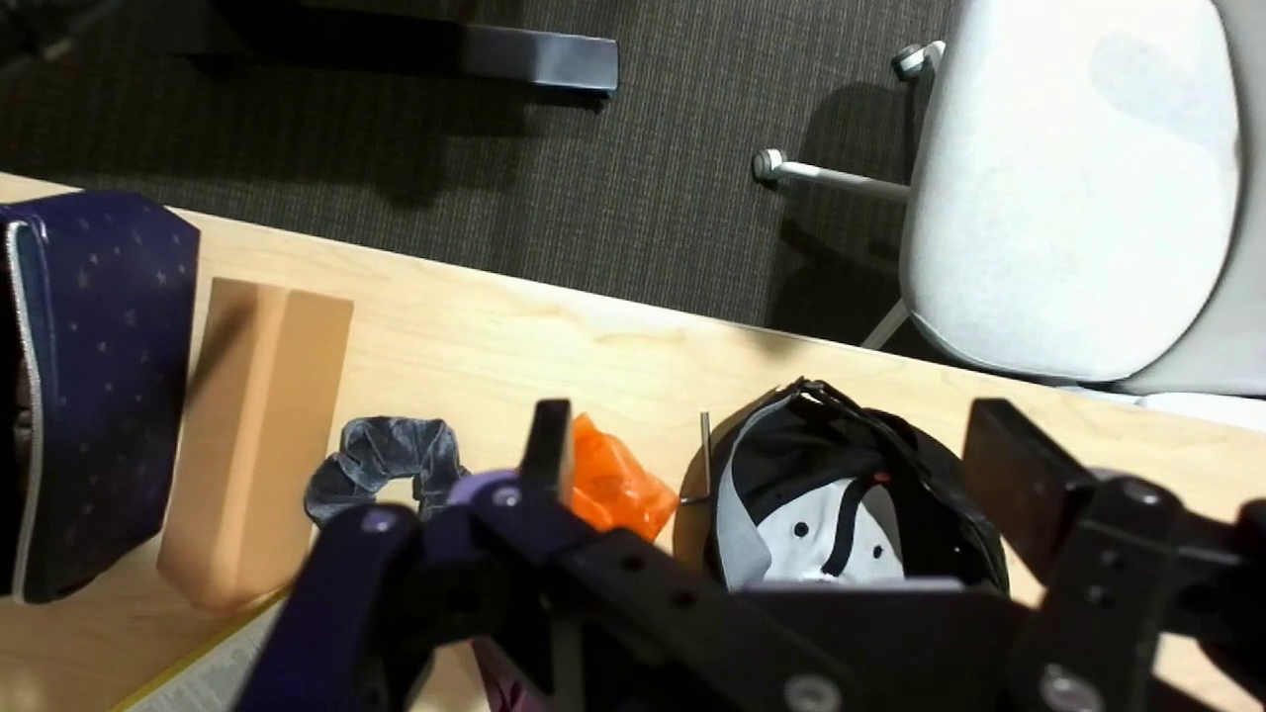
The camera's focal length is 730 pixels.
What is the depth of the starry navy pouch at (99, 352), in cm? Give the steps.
Physical size: about 18.1 cm
Edge pixels: (99, 192), (99, 573)
Size in the image = 573 - 192 = 381 px
Depth = focal length * physical size / size in the image = 730 * 18.1 / 381 = 34.7 cm
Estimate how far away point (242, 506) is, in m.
0.352
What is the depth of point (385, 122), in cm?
114.9
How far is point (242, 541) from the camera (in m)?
0.354
